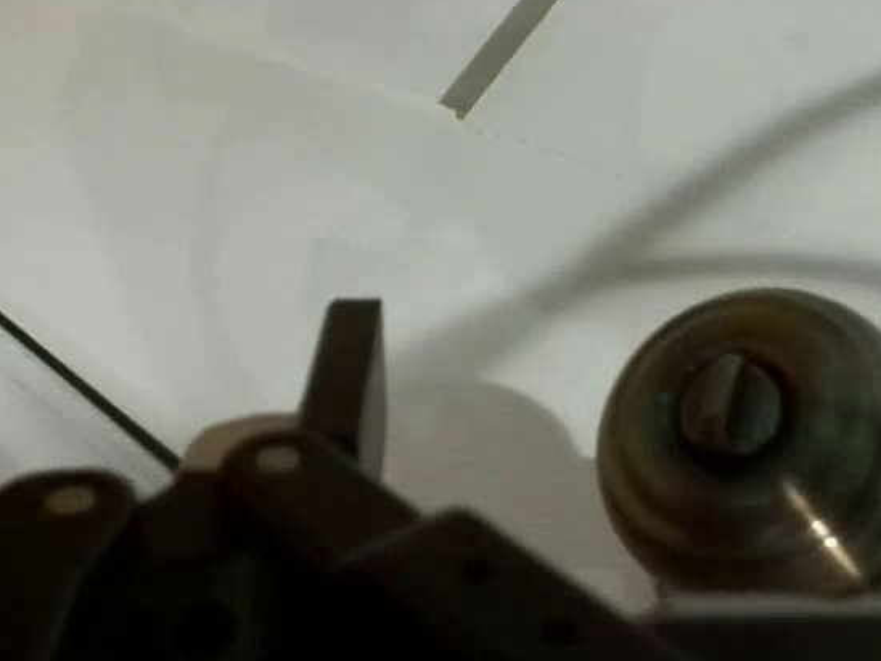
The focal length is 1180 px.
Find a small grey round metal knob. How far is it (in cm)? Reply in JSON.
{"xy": [729, 410], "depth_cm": 17.9}
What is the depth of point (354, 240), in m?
0.335
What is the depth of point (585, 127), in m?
0.320
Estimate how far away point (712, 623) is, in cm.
9.4
